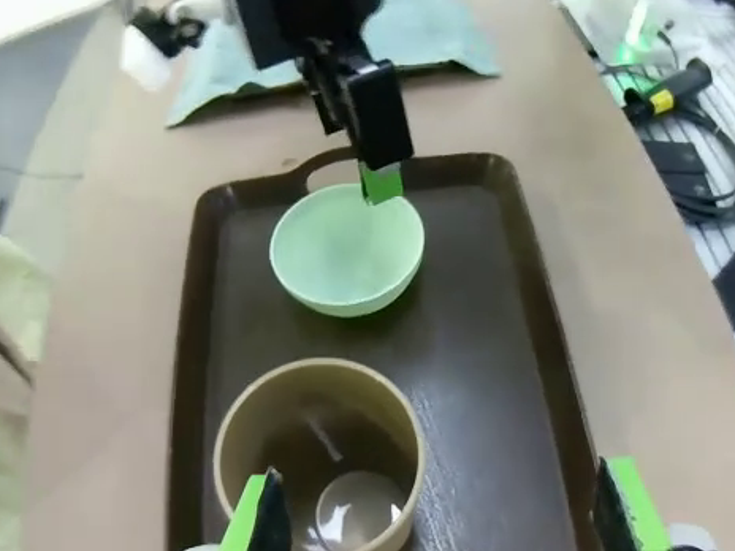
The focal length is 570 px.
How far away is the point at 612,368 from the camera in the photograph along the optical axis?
40.0cm

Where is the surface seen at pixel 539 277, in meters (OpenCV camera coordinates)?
(0.130, 0.001, 0.422)

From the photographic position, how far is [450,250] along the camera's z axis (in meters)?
0.470

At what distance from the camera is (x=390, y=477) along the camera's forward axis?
1.184 ft

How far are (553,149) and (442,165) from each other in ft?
0.393

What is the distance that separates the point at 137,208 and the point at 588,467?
1.533ft

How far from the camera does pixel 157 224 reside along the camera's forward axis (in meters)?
0.528

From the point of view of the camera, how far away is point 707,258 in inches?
24.12

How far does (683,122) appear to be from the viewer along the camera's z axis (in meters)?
0.747

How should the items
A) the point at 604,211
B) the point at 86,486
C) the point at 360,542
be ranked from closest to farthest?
the point at 360,542 → the point at 86,486 → the point at 604,211

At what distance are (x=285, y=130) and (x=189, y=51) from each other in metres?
0.246

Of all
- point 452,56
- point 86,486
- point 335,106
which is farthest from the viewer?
point 452,56

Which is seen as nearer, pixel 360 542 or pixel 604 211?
pixel 360 542

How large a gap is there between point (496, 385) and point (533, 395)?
1.07 inches

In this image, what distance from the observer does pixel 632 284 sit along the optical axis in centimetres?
43.9

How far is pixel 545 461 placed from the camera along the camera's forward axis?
36.3 centimetres

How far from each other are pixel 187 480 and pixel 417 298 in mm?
220

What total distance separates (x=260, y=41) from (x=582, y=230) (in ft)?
1.050

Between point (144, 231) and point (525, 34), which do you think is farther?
point (525, 34)

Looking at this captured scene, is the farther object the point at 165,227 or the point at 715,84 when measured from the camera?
the point at 715,84

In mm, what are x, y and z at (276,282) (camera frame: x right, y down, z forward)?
(-75, 6, 469)

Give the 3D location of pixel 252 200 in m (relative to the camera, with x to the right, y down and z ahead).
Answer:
(-0.106, -0.069, 0.516)

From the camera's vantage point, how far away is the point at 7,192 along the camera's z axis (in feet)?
5.746
